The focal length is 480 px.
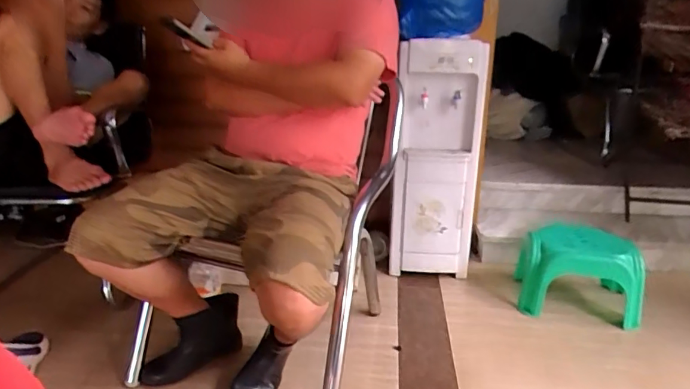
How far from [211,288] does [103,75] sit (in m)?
0.703

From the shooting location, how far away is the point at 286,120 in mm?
1080

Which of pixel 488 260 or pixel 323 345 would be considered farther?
pixel 488 260

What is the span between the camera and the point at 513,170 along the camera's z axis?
239.9 cm

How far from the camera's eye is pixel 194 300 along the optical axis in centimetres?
119.8

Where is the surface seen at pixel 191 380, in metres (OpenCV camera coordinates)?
(-0.384, 0.465, 1.207)

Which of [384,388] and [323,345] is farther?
[323,345]

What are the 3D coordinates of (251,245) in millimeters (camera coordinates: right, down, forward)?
(-177, 97, 912)

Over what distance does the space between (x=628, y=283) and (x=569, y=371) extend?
1.292 ft

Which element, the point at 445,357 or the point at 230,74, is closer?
the point at 230,74

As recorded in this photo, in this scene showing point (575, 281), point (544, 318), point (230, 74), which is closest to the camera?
point (230, 74)

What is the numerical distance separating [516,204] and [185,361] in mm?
1658

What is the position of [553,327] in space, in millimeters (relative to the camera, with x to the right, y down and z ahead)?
(676, 430, 1562)

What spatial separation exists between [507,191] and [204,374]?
1603 mm

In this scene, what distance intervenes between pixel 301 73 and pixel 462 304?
102.4 cm

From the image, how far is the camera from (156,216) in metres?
1.013

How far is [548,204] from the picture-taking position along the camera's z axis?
7.470 feet

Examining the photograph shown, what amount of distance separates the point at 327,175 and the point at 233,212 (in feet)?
0.747

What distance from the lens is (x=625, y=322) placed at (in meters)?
1.588

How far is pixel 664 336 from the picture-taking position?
5.056 ft

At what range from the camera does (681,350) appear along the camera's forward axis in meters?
1.454

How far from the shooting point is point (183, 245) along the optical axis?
104.5cm

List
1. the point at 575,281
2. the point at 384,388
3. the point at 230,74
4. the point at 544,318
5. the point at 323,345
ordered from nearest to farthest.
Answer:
1. the point at 230,74
2. the point at 384,388
3. the point at 323,345
4. the point at 544,318
5. the point at 575,281
